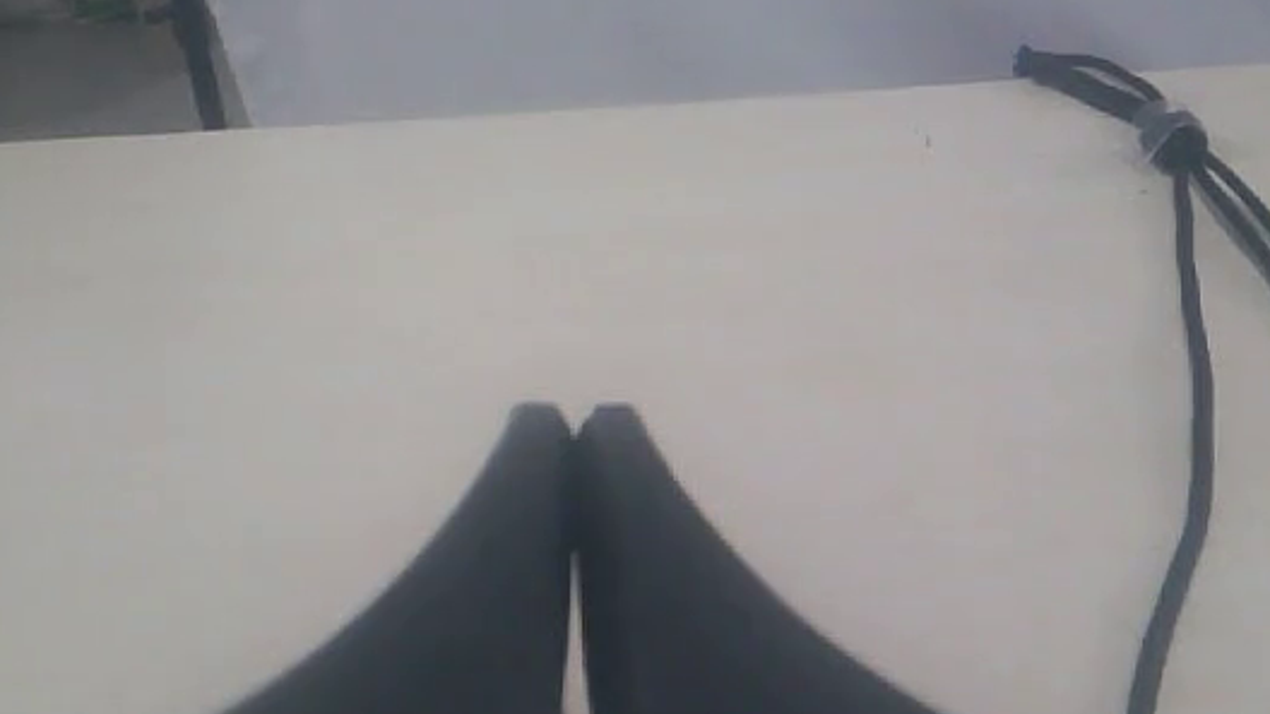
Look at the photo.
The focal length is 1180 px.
The knot near <1174, 140> is approximately 1 inch in width.
